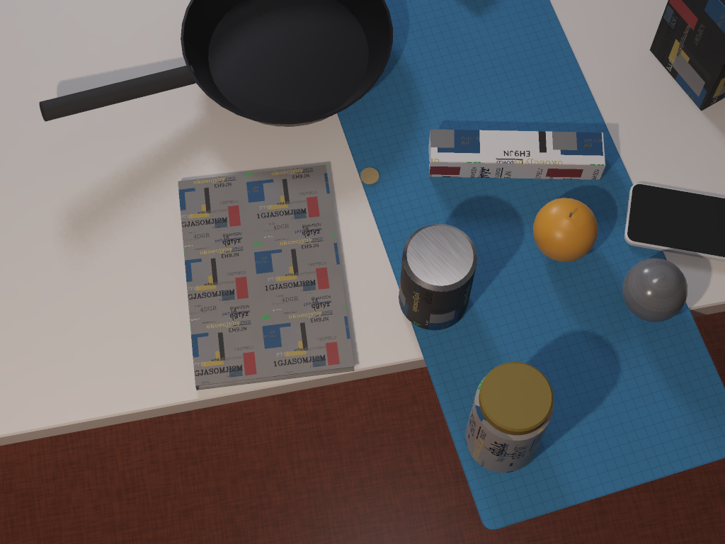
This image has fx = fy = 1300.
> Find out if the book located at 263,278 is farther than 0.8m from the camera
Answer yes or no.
Yes.
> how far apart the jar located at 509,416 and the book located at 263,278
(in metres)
0.33m.
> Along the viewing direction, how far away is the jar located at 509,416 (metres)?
1.19m.
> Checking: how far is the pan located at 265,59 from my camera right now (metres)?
1.50m.
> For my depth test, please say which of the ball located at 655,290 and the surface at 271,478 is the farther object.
The surface at 271,478.
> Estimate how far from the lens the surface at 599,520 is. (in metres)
1.91m.
